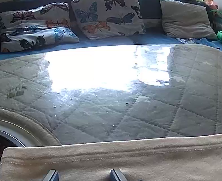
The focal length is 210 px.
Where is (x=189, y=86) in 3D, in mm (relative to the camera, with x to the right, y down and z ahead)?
(126, -10, 321)

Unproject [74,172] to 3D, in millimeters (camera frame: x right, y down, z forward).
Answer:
(-30, 67, 162)

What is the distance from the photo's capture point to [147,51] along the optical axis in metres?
0.45

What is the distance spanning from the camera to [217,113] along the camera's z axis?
0.855 feet

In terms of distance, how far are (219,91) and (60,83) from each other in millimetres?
255

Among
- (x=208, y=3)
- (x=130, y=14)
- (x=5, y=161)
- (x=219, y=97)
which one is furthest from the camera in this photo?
(x=208, y=3)

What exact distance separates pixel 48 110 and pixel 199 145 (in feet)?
0.58

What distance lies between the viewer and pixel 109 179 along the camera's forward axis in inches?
6.19

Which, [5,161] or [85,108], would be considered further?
[85,108]

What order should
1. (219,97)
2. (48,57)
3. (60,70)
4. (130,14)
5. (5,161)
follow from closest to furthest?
(5,161) → (219,97) → (60,70) → (48,57) → (130,14)

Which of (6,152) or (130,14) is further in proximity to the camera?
(130,14)

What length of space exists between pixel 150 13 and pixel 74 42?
0.88m

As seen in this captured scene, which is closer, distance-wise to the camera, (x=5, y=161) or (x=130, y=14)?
(x=5, y=161)

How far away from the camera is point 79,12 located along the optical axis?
1.71m

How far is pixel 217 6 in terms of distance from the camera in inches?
85.29

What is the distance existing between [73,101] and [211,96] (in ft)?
0.68

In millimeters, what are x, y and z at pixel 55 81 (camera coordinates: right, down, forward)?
(-84, -14, 313)

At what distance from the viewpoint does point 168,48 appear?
0.48 m

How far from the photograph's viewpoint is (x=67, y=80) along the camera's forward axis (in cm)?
31.6

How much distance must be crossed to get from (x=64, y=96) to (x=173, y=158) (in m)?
0.16

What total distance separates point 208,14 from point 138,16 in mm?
922

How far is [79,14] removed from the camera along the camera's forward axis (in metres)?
1.72

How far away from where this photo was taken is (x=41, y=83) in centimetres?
30.7
